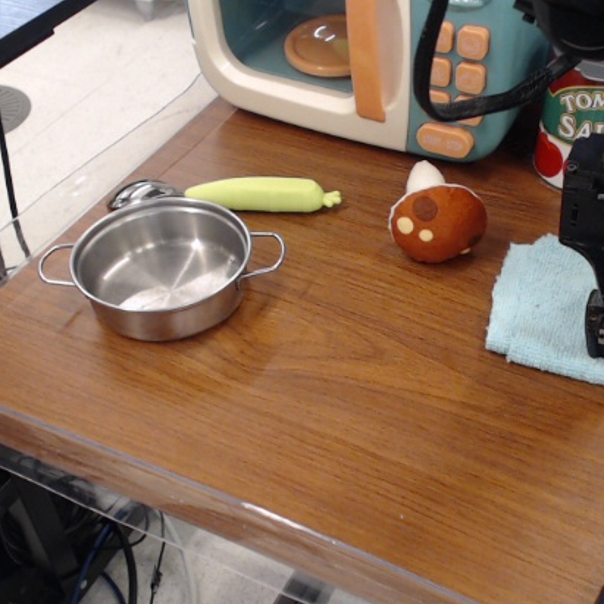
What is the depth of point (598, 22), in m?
0.271
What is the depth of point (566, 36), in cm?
29.0
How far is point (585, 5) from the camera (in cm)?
25.5
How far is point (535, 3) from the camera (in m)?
0.283
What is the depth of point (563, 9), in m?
0.272
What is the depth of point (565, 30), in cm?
29.0
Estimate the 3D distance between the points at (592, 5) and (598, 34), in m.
0.027
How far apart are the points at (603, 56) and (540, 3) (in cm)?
2.8
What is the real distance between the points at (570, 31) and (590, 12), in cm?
3.1
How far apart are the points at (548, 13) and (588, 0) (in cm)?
3.9
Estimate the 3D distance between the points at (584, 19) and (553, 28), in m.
0.016
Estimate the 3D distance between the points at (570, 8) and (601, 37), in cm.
2.5
